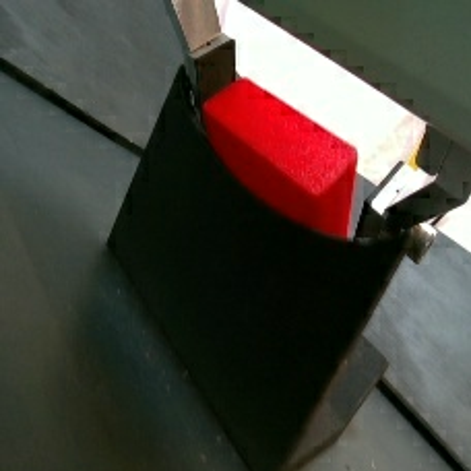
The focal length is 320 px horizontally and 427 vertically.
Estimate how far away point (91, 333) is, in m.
0.105
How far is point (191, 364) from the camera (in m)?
0.126
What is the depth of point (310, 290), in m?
0.104
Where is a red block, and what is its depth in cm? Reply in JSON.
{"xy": [296, 166], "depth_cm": 11.1}
